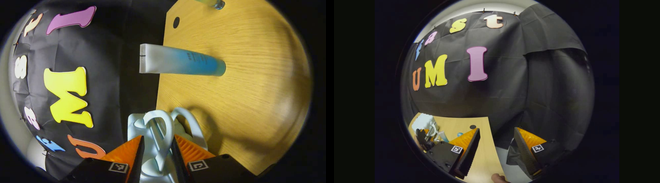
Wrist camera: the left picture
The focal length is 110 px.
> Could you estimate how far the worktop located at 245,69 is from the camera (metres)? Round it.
It's about 0.13 m away.
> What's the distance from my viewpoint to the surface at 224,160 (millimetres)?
The surface at 224,160 sits about 61 mm away.
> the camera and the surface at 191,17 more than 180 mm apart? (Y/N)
Y
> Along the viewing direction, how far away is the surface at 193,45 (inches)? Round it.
It's about 10 in away.
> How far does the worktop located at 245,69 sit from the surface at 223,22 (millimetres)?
It's about 120 mm.
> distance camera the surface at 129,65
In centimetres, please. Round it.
I'd say 45 cm.
